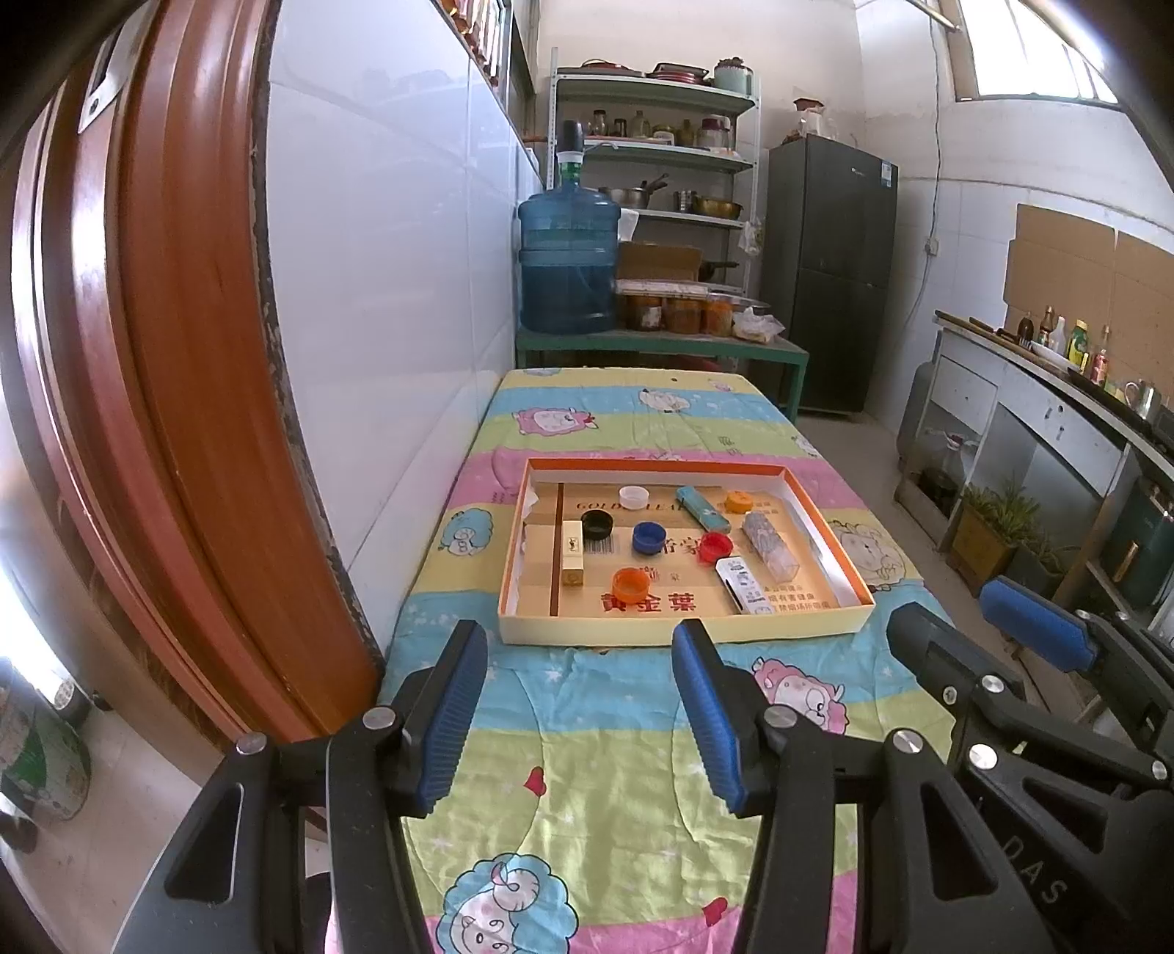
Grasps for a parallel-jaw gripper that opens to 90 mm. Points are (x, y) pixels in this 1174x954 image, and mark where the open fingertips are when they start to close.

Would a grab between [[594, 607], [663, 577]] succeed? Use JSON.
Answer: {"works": true}

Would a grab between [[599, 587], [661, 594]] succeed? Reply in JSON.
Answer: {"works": true}

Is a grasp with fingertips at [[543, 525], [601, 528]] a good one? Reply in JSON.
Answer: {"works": false, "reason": "misses"}

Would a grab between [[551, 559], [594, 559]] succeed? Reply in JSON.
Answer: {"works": true}

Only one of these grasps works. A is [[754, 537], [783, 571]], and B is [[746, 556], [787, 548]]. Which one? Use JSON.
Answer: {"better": "B", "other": "too_narrow"}

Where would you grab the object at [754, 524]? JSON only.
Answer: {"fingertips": [[737, 553], [803, 562]]}

